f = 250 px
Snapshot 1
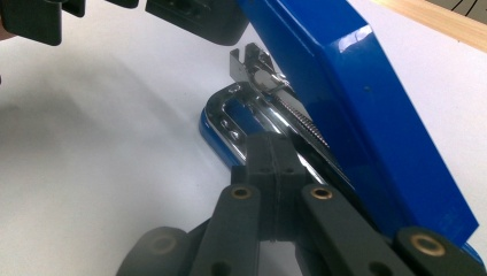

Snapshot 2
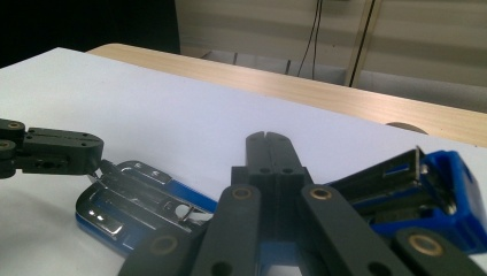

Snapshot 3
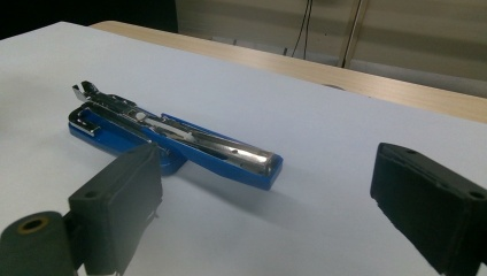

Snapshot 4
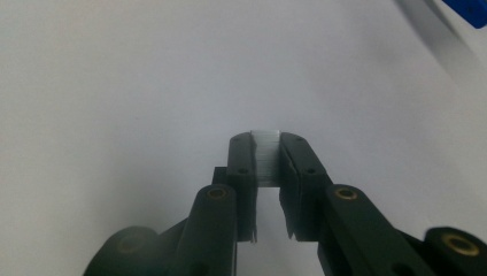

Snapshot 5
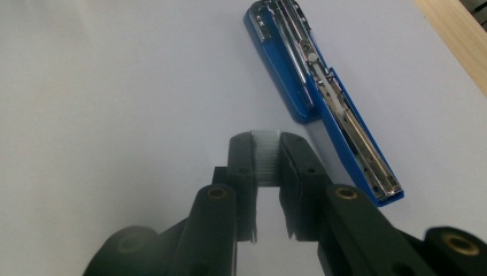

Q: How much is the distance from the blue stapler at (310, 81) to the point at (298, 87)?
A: 0.017m
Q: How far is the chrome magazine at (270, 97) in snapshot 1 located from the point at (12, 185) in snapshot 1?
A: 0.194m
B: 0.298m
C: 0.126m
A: C
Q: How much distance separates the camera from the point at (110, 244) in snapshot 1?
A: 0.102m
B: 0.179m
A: A
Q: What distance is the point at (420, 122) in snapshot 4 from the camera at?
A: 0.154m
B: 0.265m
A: A
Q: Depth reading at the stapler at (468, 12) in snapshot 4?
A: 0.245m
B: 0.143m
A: B
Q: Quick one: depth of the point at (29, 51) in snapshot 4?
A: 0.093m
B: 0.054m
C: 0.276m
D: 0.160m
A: D
